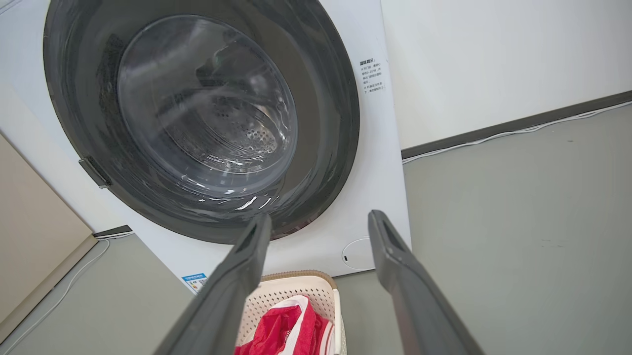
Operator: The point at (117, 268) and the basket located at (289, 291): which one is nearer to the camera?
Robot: basket located at (289, 291)
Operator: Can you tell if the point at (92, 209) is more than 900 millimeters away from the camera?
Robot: yes
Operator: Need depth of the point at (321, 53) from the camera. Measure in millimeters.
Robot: 316
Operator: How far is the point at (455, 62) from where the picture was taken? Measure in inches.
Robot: 33.1
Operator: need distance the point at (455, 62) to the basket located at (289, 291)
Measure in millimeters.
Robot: 933
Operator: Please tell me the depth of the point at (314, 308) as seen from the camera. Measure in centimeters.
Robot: 52.0
